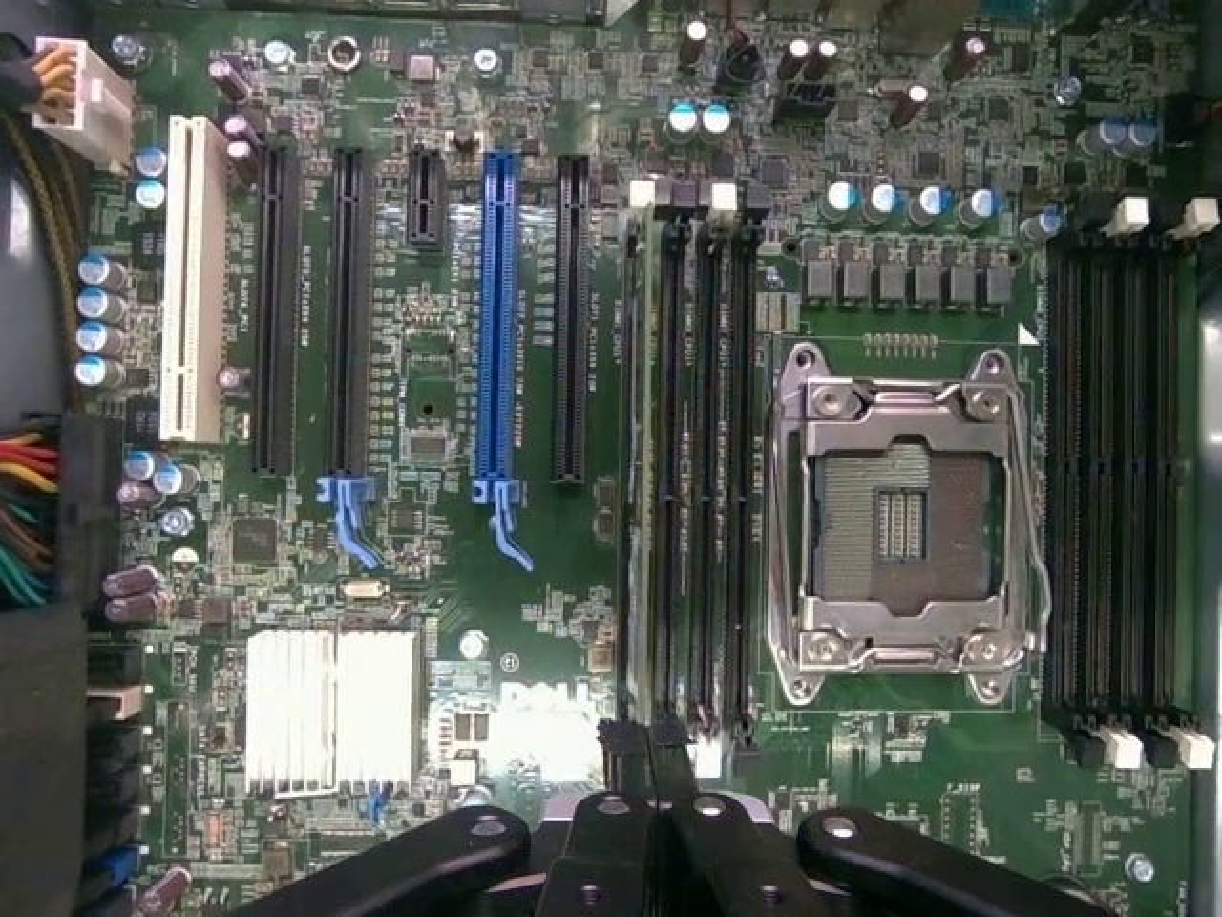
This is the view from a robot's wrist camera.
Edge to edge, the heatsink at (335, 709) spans 4.4 cm.
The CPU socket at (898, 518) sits 21.6 cm from the camera.
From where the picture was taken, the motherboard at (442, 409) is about 21.3 cm away.
